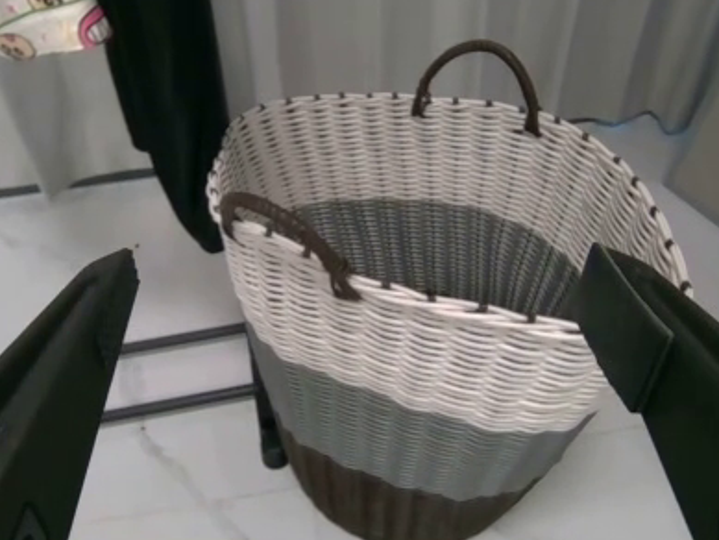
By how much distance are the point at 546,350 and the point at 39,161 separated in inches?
50.97

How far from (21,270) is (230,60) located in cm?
63.4

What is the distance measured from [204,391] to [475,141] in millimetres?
586

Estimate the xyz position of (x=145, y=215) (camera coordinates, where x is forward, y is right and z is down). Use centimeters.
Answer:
(136.4, -49.8, -12.6)

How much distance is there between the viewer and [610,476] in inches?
33.32

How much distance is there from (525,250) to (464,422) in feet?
0.932

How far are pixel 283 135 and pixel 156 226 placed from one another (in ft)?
2.191

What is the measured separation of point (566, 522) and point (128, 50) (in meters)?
0.761

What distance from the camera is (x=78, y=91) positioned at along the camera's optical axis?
1.348 m

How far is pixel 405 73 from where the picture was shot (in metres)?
1.426

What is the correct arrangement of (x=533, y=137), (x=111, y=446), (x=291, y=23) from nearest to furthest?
1. (x=533, y=137)
2. (x=111, y=446)
3. (x=291, y=23)

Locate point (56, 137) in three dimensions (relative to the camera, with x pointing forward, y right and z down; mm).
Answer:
(1366, -714, -312)

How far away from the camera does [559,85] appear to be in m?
1.525

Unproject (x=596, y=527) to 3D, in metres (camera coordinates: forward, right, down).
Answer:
(0.788, 0.304, 0.333)

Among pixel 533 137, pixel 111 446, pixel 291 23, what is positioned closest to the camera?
pixel 533 137

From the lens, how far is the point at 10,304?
1132mm

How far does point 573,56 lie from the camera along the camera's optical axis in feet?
4.908

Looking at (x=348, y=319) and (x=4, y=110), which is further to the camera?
(x=4, y=110)

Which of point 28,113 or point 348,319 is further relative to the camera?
point 28,113

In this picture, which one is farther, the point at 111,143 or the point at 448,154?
the point at 111,143

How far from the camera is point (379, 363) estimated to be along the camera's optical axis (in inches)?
20.74

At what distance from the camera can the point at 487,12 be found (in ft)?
4.463

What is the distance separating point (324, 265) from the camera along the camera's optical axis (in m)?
0.457
